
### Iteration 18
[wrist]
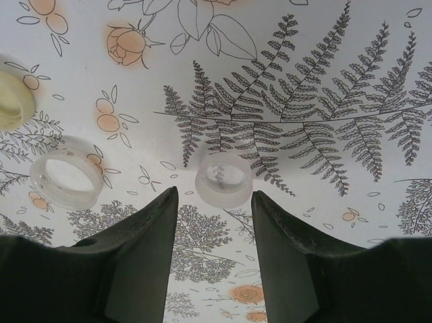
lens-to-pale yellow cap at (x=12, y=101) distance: 14 cm
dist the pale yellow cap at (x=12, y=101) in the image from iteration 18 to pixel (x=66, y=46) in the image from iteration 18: 5 cm

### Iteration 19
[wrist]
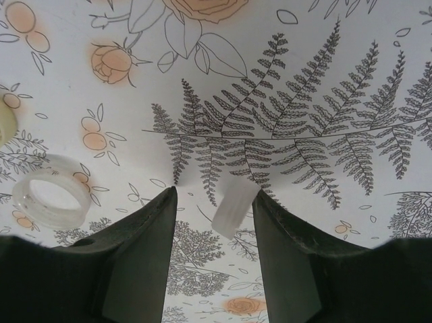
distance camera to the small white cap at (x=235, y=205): 15 cm
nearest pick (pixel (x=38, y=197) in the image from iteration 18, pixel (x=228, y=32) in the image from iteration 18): pixel (x=228, y=32) in the image from iteration 18
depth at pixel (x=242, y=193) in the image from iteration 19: 15 cm
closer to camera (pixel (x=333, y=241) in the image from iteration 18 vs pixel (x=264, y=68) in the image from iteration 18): pixel (x=333, y=241) in the image from iteration 18
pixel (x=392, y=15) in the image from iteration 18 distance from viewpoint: 11 cm
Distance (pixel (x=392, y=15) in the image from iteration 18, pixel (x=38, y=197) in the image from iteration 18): 23 cm
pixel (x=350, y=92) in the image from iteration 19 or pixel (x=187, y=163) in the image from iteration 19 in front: pixel (x=350, y=92) in the image from iteration 19
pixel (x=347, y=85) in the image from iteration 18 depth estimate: 12 cm
